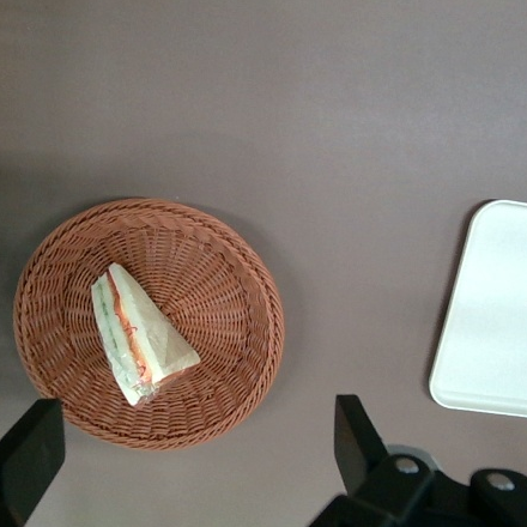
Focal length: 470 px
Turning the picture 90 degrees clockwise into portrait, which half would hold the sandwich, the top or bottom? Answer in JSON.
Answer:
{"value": "top"}
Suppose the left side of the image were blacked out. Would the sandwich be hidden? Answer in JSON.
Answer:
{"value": "yes"}
